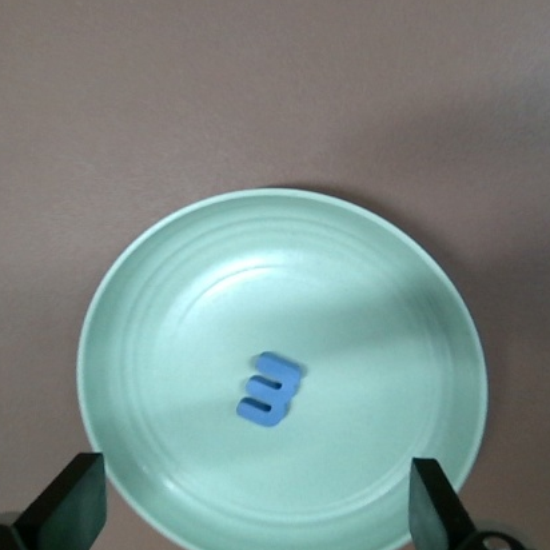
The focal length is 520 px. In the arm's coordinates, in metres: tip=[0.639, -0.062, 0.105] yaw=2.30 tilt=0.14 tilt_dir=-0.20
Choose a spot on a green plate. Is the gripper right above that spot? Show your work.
Green plate: pixel (127, 362)
Going straight down, the gripper lands at: (294, 374)
Error right in the picture ≈ -0.087 m
Error up in the picture ≈ 0.006 m
Picture right, in the arm's axes = (cos(yaw), sin(yaw)) = (cos(2.30), sin(2.30)) = (-0.666, 0.746)
Picture up, in the arm's axes = (-sin(yaw), cos(yaw)) = (-0.746, -0.666)
Move = error right * picture right + error up * picture up = -0.087 * (-0.666, 0.746) + 0.006 * (-0.746, -0.666) = (0.053, -0.069) m
Goal = tip + move = (0.639, -0.062) + (0.053, -0.069) = (0.692, -0.131) m
Length of the move = sqrt(0.053^2 + (-0.069)^2) = 0.087 m
Lined up (within 0.02 m)? 0.087 >= 0.02, so no
